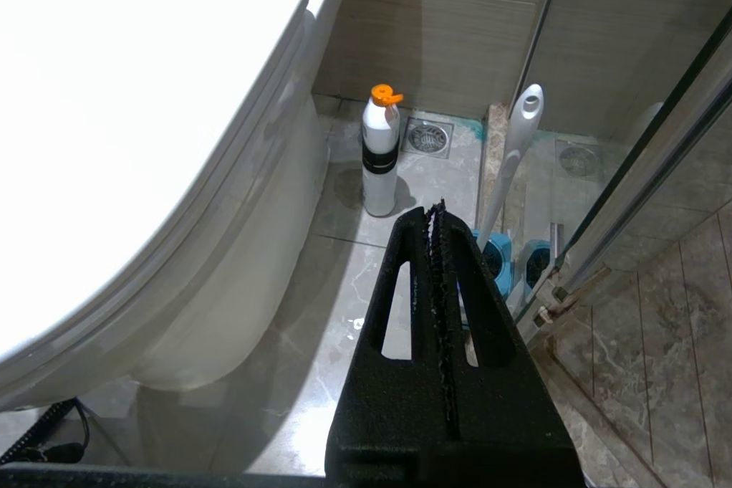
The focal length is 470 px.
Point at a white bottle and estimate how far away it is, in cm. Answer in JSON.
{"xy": [382, 114], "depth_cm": 70.4}
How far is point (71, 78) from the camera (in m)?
0.37
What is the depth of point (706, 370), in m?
0.62
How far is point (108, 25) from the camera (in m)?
0.40
